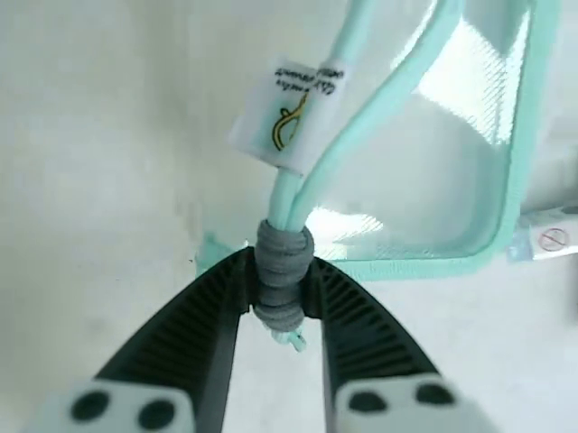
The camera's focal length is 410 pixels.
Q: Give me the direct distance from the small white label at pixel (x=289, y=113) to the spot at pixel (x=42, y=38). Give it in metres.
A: Approximately 0.108 m.
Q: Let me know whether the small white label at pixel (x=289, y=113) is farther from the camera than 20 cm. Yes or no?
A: No
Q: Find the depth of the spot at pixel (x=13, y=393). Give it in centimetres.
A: About 19.4 cm from the camera.
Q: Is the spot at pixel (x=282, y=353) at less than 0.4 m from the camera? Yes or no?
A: Yes
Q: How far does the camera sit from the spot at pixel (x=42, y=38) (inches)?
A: Roughly 6.0 in from the viewpoint.
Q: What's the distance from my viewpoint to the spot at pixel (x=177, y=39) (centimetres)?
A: That's 15.7 cm.
